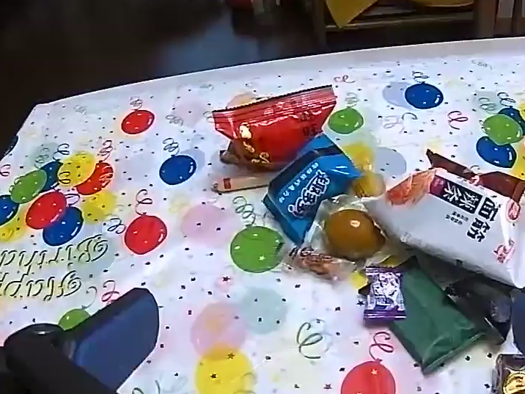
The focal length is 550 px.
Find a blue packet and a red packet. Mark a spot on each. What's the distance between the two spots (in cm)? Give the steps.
Blue packet: pixel (320, 174), depth ≈ 43.3 cm
Red packet: pixel (267, 131), depth ≈ 46.3 cm
Difference in the image plane ≈ 5.8 cm
Depth difference = 46.3 − 43.3 = 3.0 cm
Distance = √(difference in the image plane² + depth difference²) = √(5.8² + 3.0²) = 6.5 cm
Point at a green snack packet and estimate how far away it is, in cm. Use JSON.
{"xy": [434, 333], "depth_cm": 35.5}
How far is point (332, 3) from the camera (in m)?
2.08
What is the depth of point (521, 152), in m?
0.52
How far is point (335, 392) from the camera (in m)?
0.33
